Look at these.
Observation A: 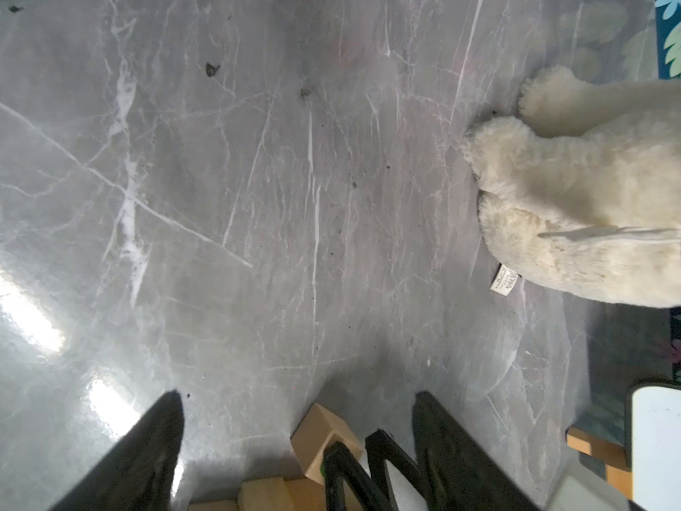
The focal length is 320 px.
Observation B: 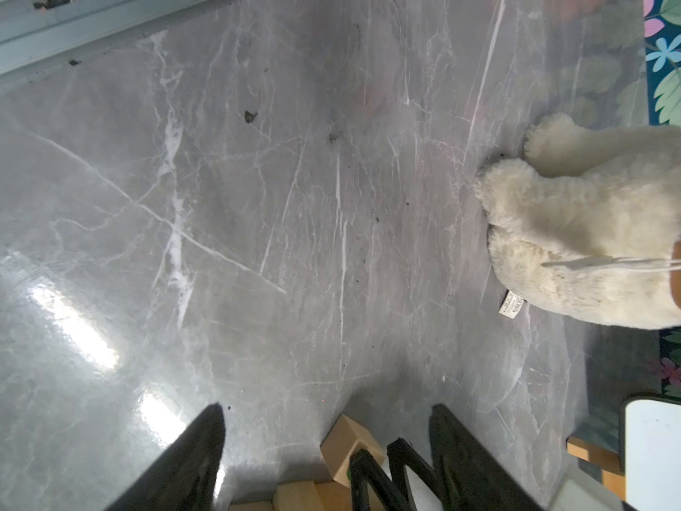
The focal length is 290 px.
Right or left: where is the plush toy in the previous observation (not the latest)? right
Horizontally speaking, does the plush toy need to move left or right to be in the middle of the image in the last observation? left
